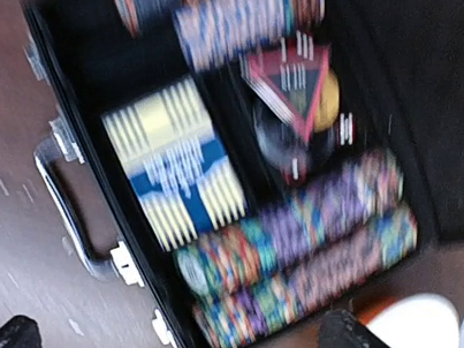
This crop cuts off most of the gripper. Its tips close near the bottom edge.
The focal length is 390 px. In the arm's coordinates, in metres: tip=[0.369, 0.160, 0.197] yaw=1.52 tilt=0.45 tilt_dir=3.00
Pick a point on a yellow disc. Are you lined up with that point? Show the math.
Yellow disc: at (327, 110)
Spot straight below the gripper: (167, 222)
Offset right in the picture ≈ 0.111 m
Offset up in the picture ≈ 0.073 m
Picture right, in the arm's axes = (cos(yaw), sin(yaw)) = (cos(1.52), sin(1.52)) = (0.051, 0.999)
Picture up, in the arm's axes = (-sin(yaw), cos(yaw)) = (-0.999, 0.051)
Move = offset right × picture right + offset up × picture up = 0.111 × (0.051, 0.999) + 0.073 × (-0.999, 0.051) = (-0.067, 0.115) m
Goal = tip + move = (0.369, 0.160) + (-0.067, 0.115) = (0.302, 0.275) m
Distance to move = √((-0.067)² + 0.115²) = 0.133 m
Lined up (within 0.02 m)? 0.133 ≥ 0.02, so no
